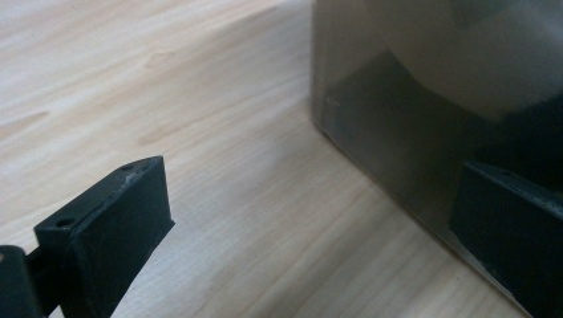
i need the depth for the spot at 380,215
roughly 14.5 centimetres
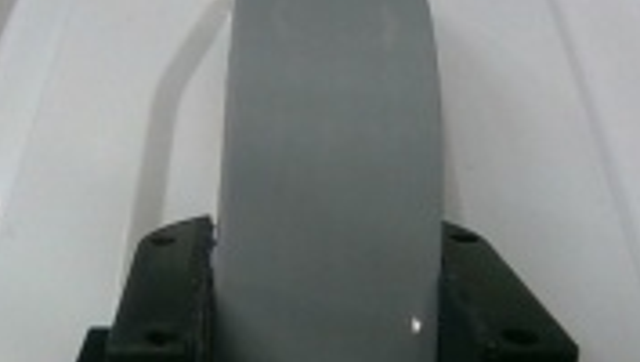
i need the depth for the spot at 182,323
roughly 7.4 centimetres
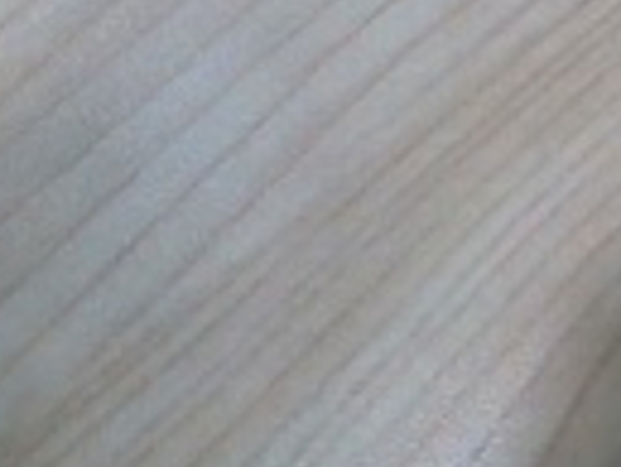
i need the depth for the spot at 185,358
roughly 9.8 centimetres
